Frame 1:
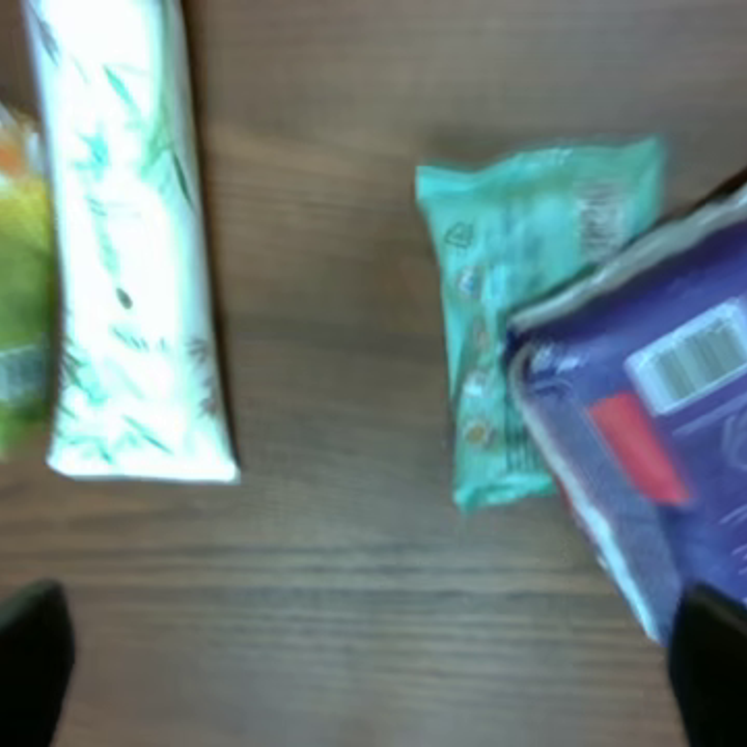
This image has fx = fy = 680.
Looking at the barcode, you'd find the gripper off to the left in this shot.
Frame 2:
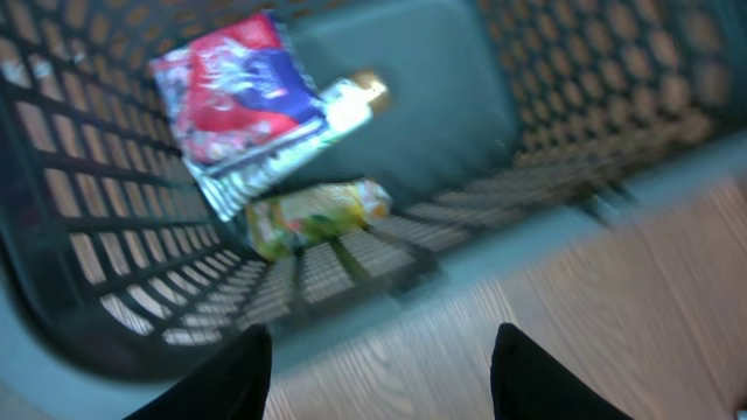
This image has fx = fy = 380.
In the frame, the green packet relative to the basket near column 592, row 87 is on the left.
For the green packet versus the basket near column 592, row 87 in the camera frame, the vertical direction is down.
